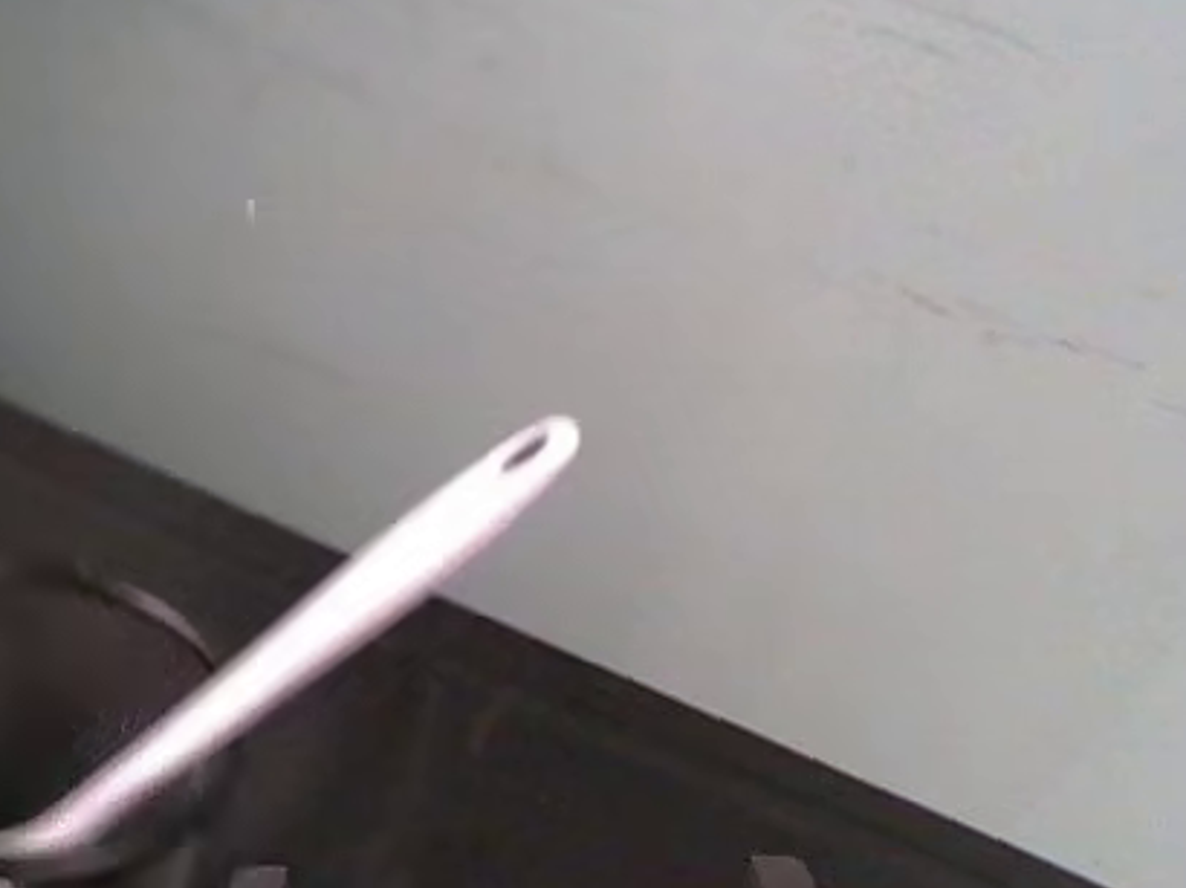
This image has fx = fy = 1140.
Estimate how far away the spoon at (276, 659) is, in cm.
19.8
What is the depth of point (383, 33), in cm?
70.9
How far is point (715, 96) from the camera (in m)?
0.668
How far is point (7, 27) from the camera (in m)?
0.779
